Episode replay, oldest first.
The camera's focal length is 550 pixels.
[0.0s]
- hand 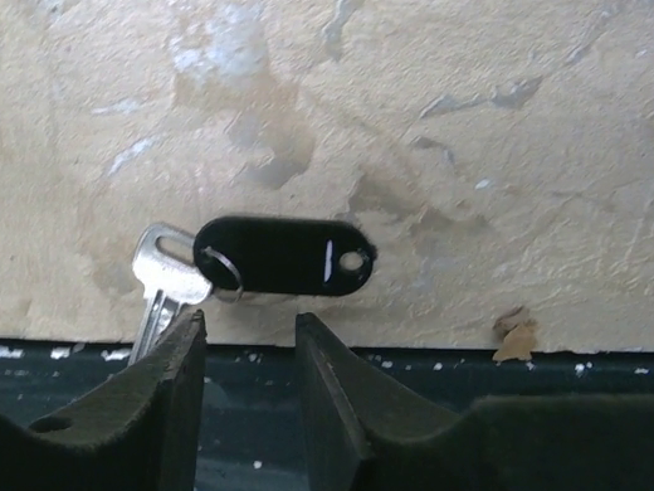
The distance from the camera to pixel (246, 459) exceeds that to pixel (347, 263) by 3.1 cm.
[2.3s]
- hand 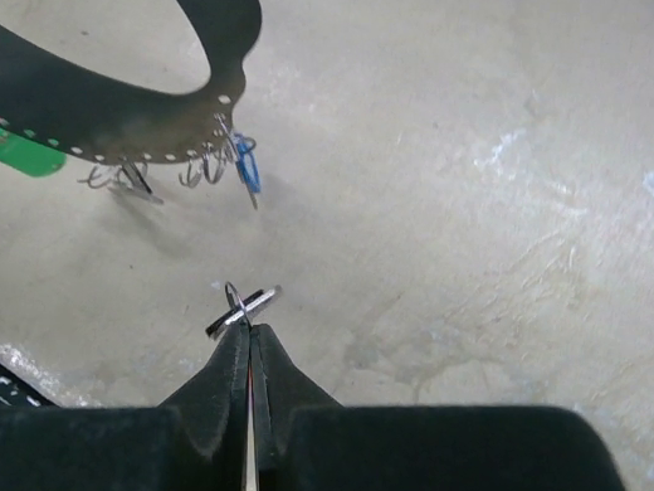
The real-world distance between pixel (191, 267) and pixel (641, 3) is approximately 27.0 cm.
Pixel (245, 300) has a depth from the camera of 27.4 cm.
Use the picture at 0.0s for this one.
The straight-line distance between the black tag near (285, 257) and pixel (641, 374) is 10.0 cm.
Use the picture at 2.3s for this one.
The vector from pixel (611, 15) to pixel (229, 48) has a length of 23.0 cm.
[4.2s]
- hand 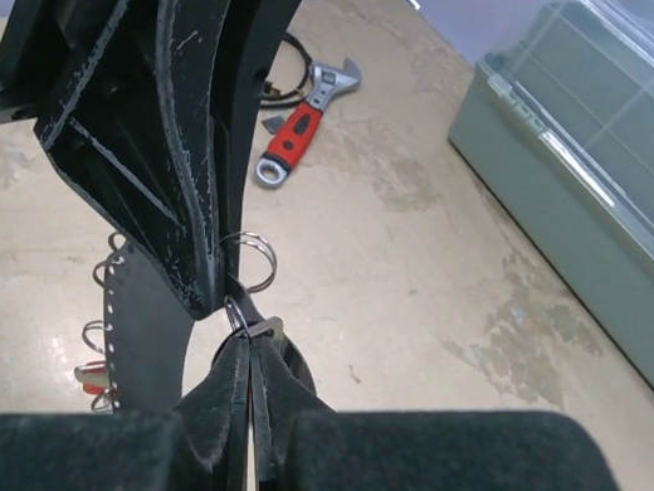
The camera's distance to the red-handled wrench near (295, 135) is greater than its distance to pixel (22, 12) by 44.2 cm.
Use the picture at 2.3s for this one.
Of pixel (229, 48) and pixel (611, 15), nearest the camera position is pixel (229, 48).
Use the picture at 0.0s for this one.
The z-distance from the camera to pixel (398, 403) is 9.2 cm.
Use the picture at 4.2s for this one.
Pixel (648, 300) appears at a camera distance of 52.2 cm.
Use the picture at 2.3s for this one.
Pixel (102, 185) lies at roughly 28.7 cm from the camera.
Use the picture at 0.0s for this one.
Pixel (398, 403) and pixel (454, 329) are 6.9 cm apart.
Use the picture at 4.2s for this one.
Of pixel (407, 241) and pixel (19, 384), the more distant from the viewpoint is pixel (407, 241).
